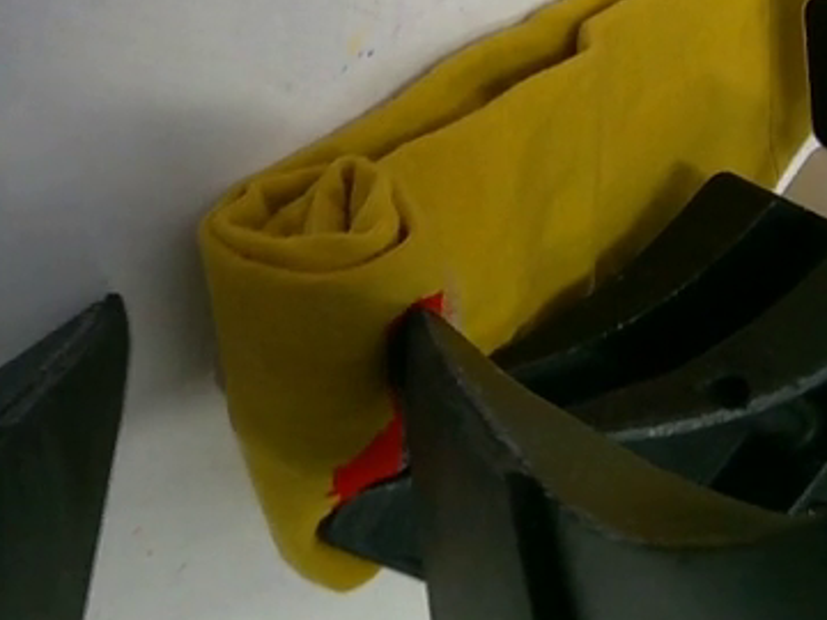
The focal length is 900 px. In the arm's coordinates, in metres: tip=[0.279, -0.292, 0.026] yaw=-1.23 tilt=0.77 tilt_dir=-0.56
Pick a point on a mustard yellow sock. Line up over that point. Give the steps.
Mustard yellow sock: pixel (508, 182)
Spot straight below the gripper: (261, 323)
Offset right in the image ≈ 0.062 m
Offset up in the image ≈ 0.010 m
Image right, in the arm's axes = (cos(yaw), sin(yaw)) = (cos(-1.23), sin(-1.23)) = (0.334, -0.942)
Image up, in the arm's axes = (-sin(yaw), cos(yaw)) = (0.942, 0.334)
Move = offset right × image right + offset up × image up = 0.062 × (0.334, -0.942) + 0.010 × (0.942, 0.334) = (0.030, -0.055) m
Goal = tip + move = (0.279, -0.292) + (0.030, -0.055) = (0.309, -0.347) m
Length of the move = √(0.030² + (-0.055)²) = 0.063 m
Lined up before moving (within 0.02 m)? 0.063 ≥ 0.02, so no
